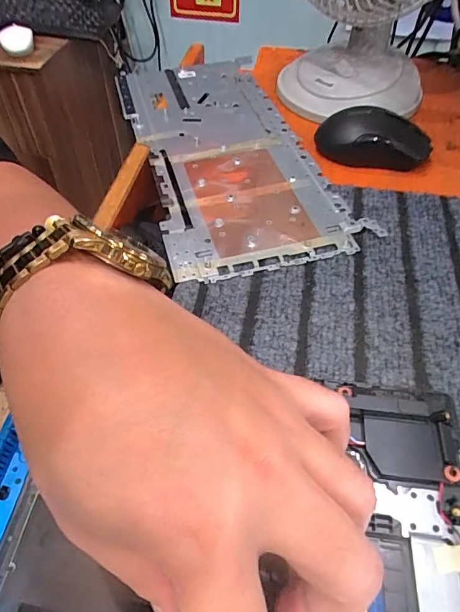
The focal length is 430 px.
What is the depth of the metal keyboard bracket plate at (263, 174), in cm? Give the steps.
Opposite edges: (221, 62), (282, 266)
Physical size ~ 20.7 cm
Size in the image = sqrt((282 - 221)**2 + (266 - 62)**2) = 213 px
Depth = focal length * physical size / size in the image = 430 * 20.7 / 213 = 41.8 cm
